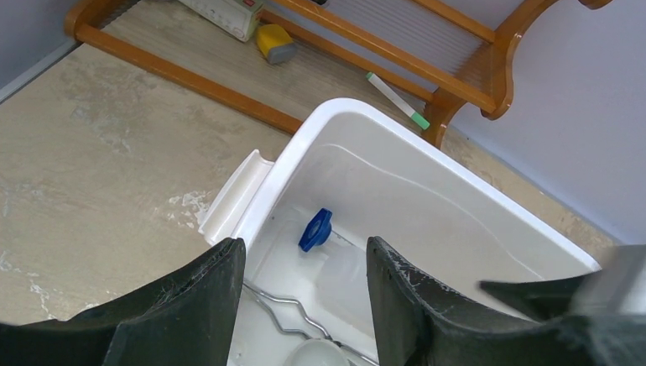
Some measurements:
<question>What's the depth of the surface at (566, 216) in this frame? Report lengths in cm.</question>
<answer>64.6</answer>
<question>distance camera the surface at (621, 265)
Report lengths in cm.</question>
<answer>14.8</answer>
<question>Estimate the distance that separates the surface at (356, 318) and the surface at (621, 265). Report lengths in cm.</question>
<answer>28.4</answer>
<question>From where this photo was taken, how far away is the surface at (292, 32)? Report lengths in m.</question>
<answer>0.532</answer>
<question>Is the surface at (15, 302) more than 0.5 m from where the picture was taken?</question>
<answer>No</answer>
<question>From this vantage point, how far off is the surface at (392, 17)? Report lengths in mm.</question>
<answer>488</answer>
